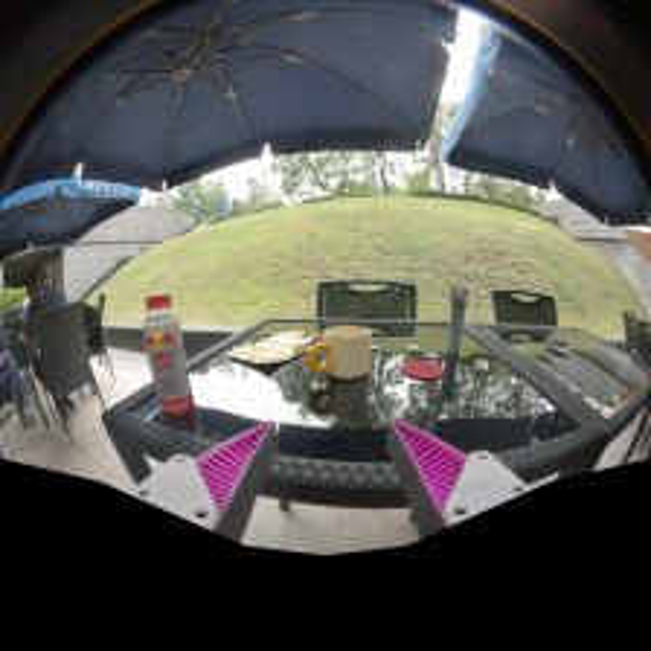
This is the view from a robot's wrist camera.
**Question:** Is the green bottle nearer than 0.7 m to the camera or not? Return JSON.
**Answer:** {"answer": null}

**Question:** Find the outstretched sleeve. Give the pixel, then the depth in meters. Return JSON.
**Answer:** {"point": null, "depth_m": null}

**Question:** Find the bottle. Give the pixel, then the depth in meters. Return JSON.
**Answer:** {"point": [167, 353], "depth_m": 0.290}

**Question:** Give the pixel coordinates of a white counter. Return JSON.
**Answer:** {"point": null}

